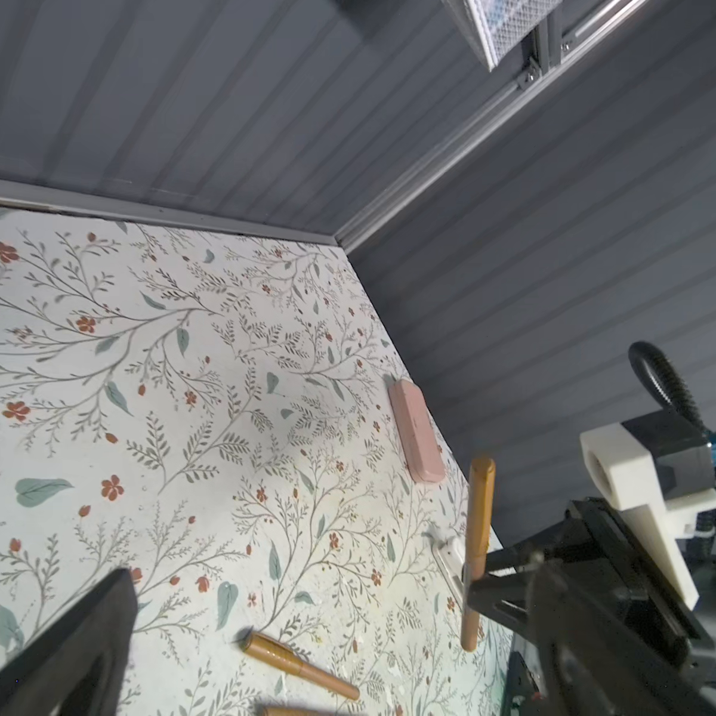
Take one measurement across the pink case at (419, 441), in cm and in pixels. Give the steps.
Physical size ≈ 16.3 cm
Edges: (402, 379), (430, 482)
Apparent size = √((430 − 402)² + (482 − 379)²) = 107 px
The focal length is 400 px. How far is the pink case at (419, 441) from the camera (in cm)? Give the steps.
Distance = focal length × physical size / apparent size = 400 × 16.3 / 107 = 60.9 cm
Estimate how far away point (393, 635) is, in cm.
44.5
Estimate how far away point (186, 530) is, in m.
0.324
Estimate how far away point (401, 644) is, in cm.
44.7
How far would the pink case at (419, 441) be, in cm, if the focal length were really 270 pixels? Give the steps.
Distance = focal length × physical size / apparent size = 270 × 16.3 / 107 = 41.1 cm
